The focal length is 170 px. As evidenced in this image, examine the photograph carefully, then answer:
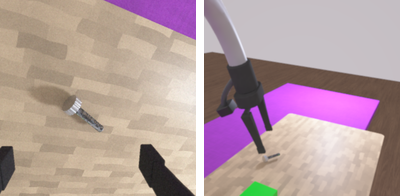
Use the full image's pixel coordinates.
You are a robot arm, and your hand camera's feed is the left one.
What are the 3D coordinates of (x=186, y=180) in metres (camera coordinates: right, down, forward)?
(0.151, 0.143, 0.317)

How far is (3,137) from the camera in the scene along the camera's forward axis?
16.6 cm

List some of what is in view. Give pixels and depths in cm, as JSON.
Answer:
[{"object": "bolt", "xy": [74, 106], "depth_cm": 15.4}]

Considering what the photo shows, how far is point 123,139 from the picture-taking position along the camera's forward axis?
220 mm

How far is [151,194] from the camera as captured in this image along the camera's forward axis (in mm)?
304

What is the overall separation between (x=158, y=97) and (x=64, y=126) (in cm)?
11.0

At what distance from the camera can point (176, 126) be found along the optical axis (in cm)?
23.9

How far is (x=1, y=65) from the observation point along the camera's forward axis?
135 millimetres

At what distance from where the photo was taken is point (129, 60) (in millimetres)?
171

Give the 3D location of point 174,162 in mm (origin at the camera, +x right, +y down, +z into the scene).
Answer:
(116, 100, 279)

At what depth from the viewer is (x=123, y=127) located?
211mm

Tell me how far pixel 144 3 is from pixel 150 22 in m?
0.02

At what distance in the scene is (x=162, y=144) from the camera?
0.25 metres
